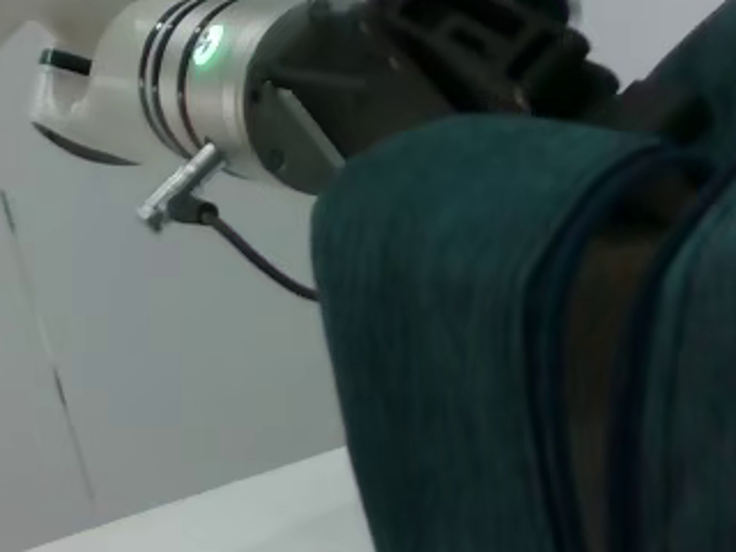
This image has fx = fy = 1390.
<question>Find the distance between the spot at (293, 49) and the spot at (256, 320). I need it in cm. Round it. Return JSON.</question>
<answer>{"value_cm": 117}</answer>
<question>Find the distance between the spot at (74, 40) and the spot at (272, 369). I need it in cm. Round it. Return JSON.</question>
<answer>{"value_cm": 104}</answer>
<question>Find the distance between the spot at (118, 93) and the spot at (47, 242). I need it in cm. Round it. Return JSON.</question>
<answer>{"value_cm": 105}</answer>
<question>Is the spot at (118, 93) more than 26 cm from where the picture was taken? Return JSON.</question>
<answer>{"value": true}</answer>
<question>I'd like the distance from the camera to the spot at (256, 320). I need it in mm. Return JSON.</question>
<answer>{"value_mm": 1538}</answer>
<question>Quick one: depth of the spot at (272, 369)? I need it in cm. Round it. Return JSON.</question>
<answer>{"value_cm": 155}</answer>
